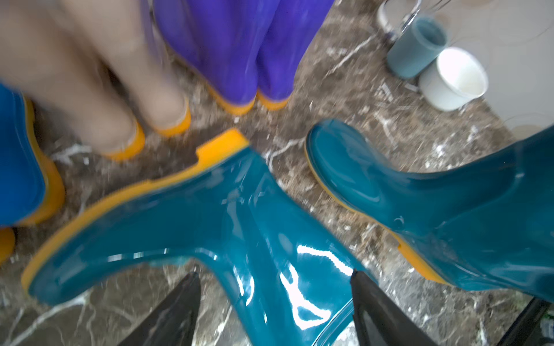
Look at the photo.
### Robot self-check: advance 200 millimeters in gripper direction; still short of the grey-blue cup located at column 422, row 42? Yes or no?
yes

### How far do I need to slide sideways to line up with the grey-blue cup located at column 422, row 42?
Best guess: 26.3 centimeters to the right.

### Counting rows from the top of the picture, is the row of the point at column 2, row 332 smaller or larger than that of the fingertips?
The row number is larger for the point at column 2, row 332.

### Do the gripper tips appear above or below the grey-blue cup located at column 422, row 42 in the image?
The gripper tips appear below the grey-blue cup located at column 422, row 42 in the image.

